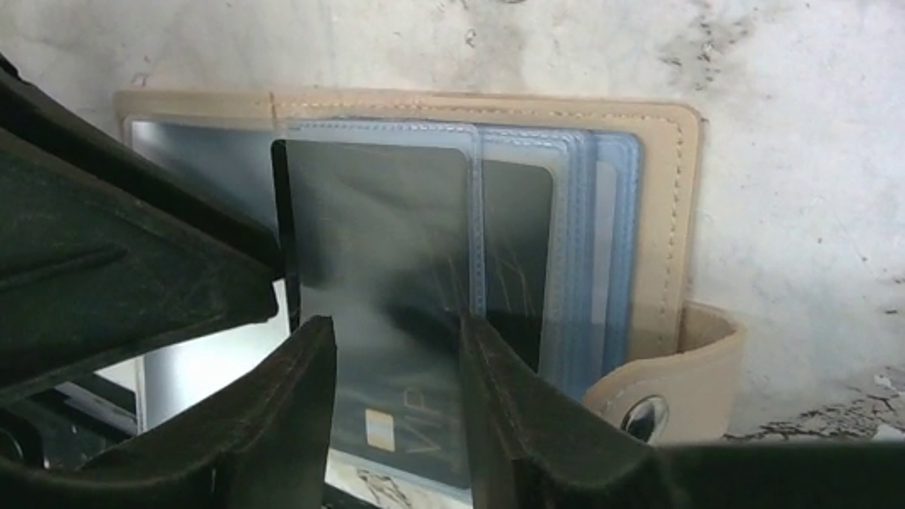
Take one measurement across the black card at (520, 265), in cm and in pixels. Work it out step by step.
Real size ≈ 1.3 cm
Opposite edges: (485, 265), (546, 265)
Size in pixels = 546 - 485 = 61 px
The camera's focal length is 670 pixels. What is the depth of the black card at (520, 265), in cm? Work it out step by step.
Depth = focal length · real size / size in pixels = 670 · 1.3 / 61 = 14.3 cm
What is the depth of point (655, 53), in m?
0.129
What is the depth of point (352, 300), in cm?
16.8
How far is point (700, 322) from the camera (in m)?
0.139
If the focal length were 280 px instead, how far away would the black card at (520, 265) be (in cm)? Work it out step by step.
Depth = focal length · real size / size in pixels = 280 · 1.3 / 61 = 6.0 cm
